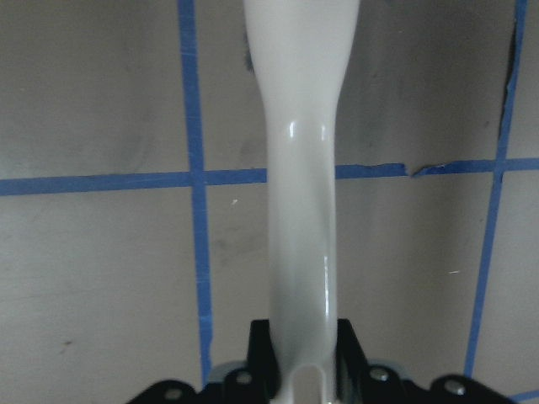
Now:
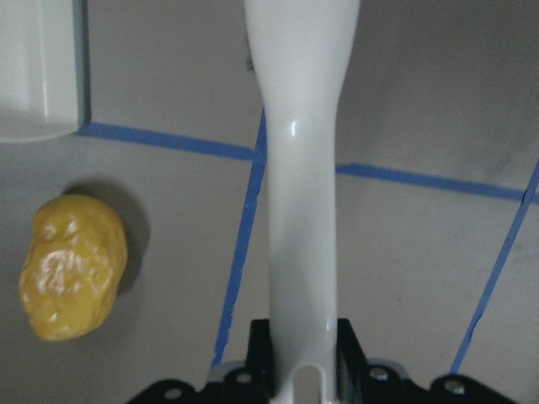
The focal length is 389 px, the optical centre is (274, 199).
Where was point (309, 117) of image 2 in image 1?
moved
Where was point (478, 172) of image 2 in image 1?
[123, 166]
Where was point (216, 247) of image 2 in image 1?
out of view
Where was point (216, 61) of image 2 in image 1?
out of view
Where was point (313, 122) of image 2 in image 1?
moved
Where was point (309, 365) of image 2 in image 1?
moved
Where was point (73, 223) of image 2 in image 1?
out of view
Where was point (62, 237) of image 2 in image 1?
out of view
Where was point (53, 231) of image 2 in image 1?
out of view
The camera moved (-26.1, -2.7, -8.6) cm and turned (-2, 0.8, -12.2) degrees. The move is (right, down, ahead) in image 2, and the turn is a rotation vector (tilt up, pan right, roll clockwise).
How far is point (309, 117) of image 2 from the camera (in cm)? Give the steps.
In image 1: it moved, so can't triangulate
Depth ≈ 12.1 cm
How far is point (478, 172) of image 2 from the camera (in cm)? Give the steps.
In image 1: (123, 166)
Lens distortion: small
Without the rotation = (123, 166) rotated by (2, -0.8, 12.2) degrees = (128, 120)
Disparity in x = 128 − 478 = -350 px
Pixels from centre = 128 − 274 = -146 px
Depth = (focal length × move right − pixels from centre × move ahead) ÷ disparity = (389 × (-26.1) − (-146) × (-8.6)) ÷ (-350) = (-10152.9 − 1255.6) ÷ (-350) = -11408.5 ÷ (-350) = 32.6 cm
